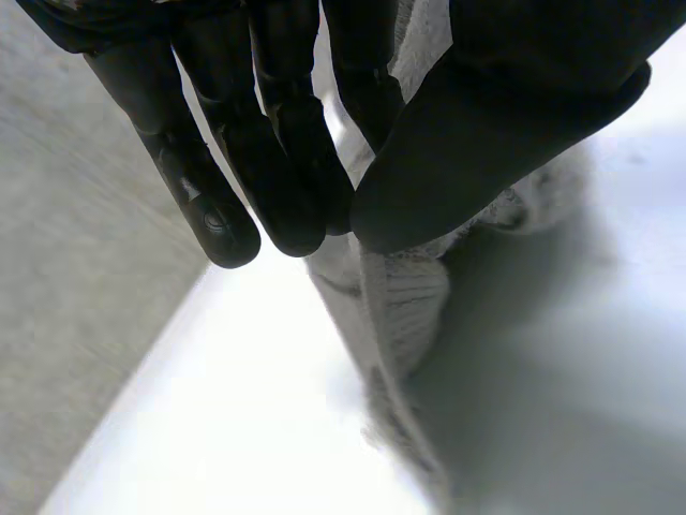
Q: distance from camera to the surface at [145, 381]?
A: 636 mm.
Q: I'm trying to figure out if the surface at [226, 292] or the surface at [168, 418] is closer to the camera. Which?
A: The surface at [168, 418].
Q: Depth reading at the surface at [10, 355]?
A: 602 mm.
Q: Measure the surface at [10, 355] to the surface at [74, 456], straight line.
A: 180 mm.
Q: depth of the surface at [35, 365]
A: 618 mm.
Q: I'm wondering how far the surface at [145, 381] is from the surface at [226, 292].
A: 186 mm.
